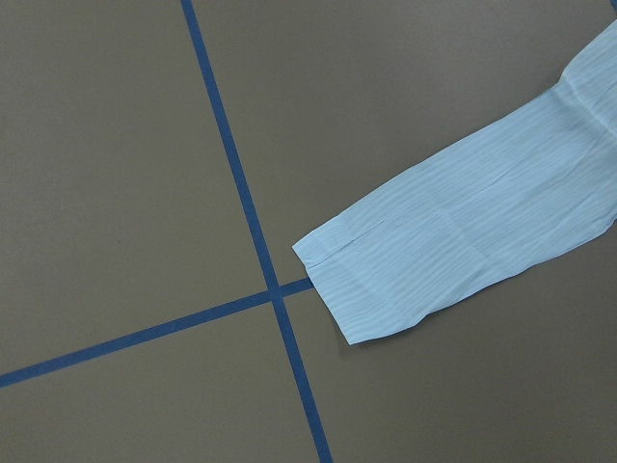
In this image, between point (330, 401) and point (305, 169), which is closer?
point (330, 401)

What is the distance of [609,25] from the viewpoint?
42.5 cm

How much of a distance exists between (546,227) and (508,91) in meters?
0.13

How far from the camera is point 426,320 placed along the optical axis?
37.6 centimetres

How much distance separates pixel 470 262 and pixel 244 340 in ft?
0.66

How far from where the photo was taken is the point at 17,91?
1.349 ft

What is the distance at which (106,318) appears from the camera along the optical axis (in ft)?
1.23

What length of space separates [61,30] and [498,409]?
0.52 metres

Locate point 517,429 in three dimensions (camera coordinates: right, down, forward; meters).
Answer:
(0.168, 0.157, 0.360)

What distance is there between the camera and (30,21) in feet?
1.39

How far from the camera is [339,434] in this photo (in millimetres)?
359

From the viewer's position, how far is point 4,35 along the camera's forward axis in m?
0.42

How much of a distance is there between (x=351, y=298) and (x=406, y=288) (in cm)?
4.7

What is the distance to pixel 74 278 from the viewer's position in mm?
380

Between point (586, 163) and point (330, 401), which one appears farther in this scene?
point (586, 163)

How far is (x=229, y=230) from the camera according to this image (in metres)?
0.39

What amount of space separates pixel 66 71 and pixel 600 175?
49.4 centimetres

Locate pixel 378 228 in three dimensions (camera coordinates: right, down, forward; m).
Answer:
(0.060, -0.005, 0.388)

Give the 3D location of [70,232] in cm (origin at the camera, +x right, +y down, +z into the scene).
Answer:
(-20.6, -0.1, 38.7)

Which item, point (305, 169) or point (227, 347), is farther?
point (305, 169)

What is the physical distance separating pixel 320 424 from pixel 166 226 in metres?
0.21
